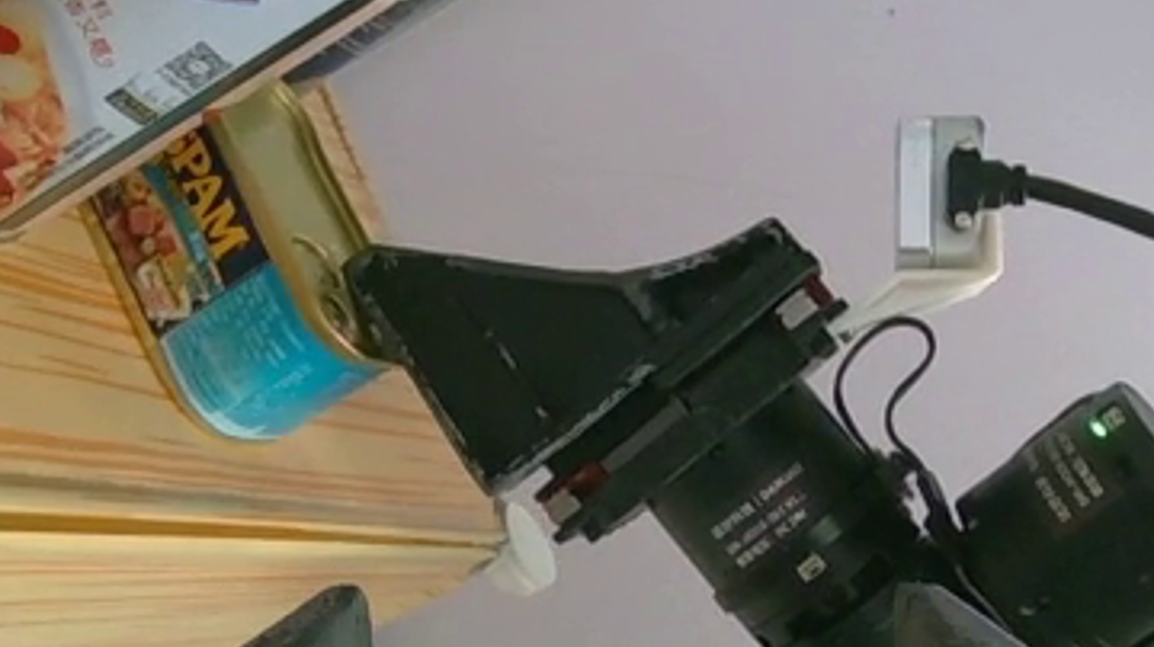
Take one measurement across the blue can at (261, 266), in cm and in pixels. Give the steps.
True size ≈ 6.9 cm
Edges: (136, 329), (357, 219)
Size in the image = √((357 − 136)² + (329 − 219)²) = 247 px
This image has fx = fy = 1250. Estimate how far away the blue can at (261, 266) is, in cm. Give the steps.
Distance = focal length × true size ÷ size in the image = 1250 × 6.9 ÷ 247 = 34.9 cm
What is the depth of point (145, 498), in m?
0.285
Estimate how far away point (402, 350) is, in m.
0.333
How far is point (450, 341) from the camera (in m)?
0.329
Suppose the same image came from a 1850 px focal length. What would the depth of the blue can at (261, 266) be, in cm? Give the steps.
Distance = focal length × true size ÷ size in the image = 1850 × 6.9 ÷ 247 = 51.7 cm
